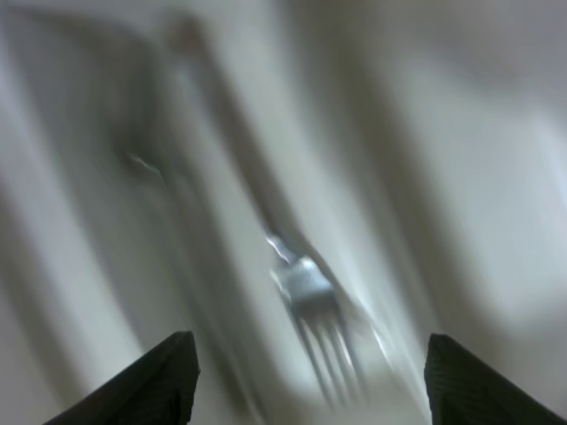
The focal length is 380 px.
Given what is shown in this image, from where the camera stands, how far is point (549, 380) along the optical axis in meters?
0.15

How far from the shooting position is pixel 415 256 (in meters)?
0.18

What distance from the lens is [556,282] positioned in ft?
0.55

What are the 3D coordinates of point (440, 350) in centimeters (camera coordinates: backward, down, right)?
(-8.2, 3.0, 3.5)

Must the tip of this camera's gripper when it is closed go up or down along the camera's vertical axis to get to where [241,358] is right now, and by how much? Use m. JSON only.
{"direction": "down", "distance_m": 0.041}

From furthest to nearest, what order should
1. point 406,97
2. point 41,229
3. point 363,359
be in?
point 41,229 > point 363,359 > point 406,97

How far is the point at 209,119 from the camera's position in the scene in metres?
0.19

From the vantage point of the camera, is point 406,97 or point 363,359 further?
point 363,359

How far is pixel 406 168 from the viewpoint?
17.4 cm

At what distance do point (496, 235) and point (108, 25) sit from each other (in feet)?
0.69

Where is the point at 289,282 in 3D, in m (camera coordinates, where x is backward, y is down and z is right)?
(-0.193, 0.035, 0.004)

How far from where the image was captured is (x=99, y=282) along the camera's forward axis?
210mm

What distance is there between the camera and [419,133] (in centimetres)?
17.1

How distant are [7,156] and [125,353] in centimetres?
12.2

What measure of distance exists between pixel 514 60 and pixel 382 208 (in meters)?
0.09

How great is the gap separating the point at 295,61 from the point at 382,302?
0.396ft

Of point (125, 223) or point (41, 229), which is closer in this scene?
point (125, 223)

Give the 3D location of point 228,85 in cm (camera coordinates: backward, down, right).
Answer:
(-18.7, -6.1, -2.6)

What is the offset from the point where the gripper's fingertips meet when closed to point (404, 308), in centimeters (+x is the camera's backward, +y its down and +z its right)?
(-8.7, 1.2, 5.3)

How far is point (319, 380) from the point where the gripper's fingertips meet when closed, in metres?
0.11

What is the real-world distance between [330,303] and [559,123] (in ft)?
0.43

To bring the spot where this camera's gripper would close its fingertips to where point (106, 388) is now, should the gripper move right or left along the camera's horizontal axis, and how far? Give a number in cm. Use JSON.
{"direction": "left", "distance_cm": 3.6}

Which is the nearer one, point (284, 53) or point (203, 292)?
point (284, 53)

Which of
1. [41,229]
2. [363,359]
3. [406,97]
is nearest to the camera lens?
[406,97]

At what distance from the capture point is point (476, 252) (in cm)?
17.4

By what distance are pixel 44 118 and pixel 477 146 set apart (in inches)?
7.73

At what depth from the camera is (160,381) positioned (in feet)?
0.25
